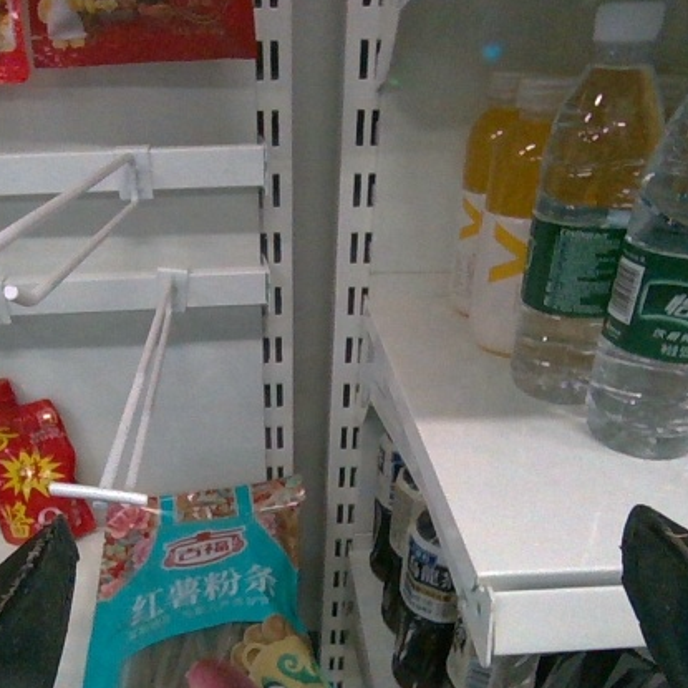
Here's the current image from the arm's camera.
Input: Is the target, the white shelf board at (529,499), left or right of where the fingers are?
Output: Right
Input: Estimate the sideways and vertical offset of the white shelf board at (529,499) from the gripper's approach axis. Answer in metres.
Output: Right by 0.120 metres, down by 0.151 metres
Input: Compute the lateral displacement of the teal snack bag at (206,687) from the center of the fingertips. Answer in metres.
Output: Left by 0.063 metres
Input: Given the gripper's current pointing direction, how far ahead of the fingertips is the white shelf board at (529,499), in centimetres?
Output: 19.7 centimetres
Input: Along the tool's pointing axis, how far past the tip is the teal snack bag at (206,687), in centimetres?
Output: 22.5 centimetres
